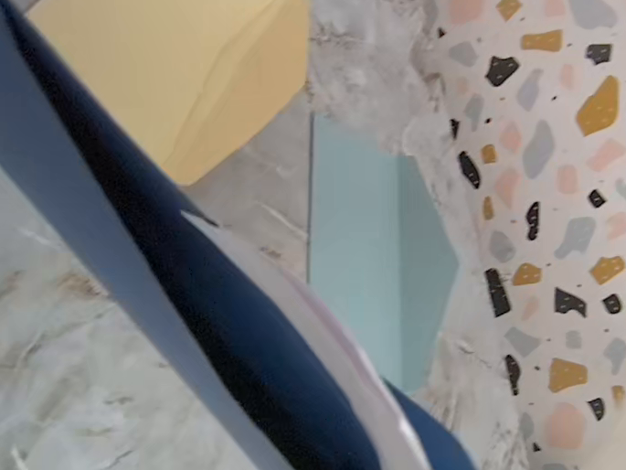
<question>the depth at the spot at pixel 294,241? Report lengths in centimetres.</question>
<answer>50.7 cm</answer>
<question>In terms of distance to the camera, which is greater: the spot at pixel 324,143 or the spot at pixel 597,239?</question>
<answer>The spot at pixel 597,239</answer>
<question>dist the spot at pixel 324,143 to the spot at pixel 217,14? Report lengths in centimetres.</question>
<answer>12.2 cm</answer>
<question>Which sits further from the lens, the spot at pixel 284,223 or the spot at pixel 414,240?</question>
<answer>The spot at pixel 414,240</answer>
